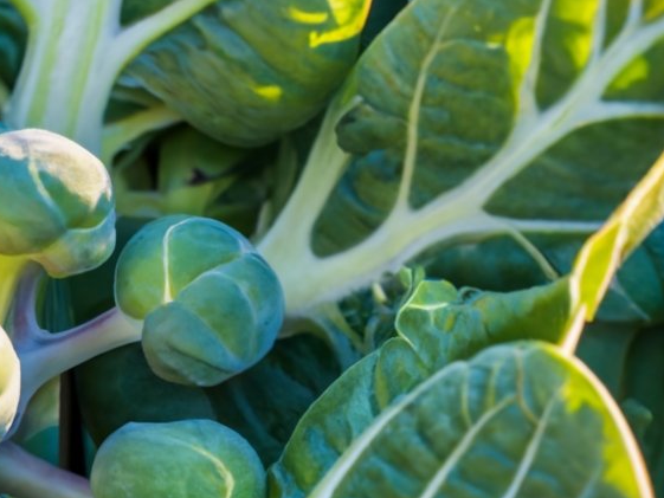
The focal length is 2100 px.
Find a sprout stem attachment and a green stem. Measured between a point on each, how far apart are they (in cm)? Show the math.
Sprout stem attachment: at (68, 345), depth ≈ 44.7 cm
Green stem: at (44, 486), depth ≈ 43.6 cm
Gap in the image plane ≈ 2.9 cm
Depth gap = 44.7 - 43.6 = 1.1 cm
Straight-line distance = sqrt(gap in the image plane^2 + depth gap^2) = sqrt(2.9^2 + 1.1^2) = 3.1 cm
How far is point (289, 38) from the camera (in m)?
0.466
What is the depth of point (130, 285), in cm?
43.5
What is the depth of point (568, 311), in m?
0.391
